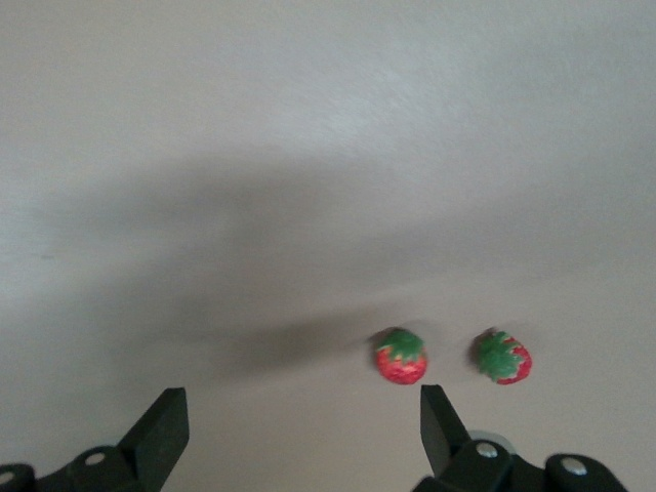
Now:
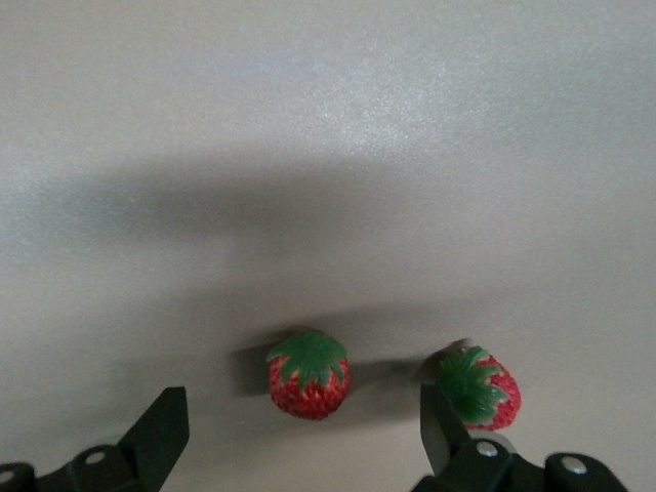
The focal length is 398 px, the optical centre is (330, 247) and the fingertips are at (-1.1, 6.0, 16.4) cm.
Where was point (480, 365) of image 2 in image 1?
[506, 342]
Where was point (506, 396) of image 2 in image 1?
[524, 359]
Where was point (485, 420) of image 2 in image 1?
[511, 375]
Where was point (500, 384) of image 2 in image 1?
[520, 353]
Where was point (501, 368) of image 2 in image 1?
[519, 343]
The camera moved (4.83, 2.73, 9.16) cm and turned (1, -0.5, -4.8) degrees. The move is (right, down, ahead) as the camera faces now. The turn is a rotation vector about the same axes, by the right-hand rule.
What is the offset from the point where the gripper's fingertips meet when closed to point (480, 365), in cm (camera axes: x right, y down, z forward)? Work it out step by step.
In image 1: (506, 342)
Lens distortion: small, but the point shifts too little to triangulate reliably
Estimated depth ≈ 15.2 cm
Right of the camera = (x − centre x) × depth ÷ focal length = (480 − 330) × 15.2 ÷ 398 = 5.7 cm
Down from the camera = (y − centre y) × depth ÷ focal length = (365 − 247) × 15.2 ÷ 398 = 4.5 cm
Offset = (right, down, depth) − fingertips = (5.7, 4.5, 15.2) − (-1.1, 6.0, 16.4) = (6.8, -1.5, -1.2) cm
Between the fingers? no
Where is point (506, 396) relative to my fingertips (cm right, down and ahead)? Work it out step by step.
In image 1: (524, 359)
Lens distortion: small, but the point shifts too little to triangulate reliably
Estimated depth ≈ 14.4 cm
Right of the camera = (x − centre x) × depth ÷ focal length = (506 − 330) × 14.4 ÷ 398 = 6.4 cm
Down from the camera = (y − centre y) × depth ÷ focal length = (396 − 247) × 14.4 ÷ 398 = 5.4 cm
Offset = (right, down, depth) − fingertips = (6.4, 5.4, 14.4) − (-1.1, 6.0, 16.4) = (7.5, -0.6, -2.0) cm
Between the fingers? no
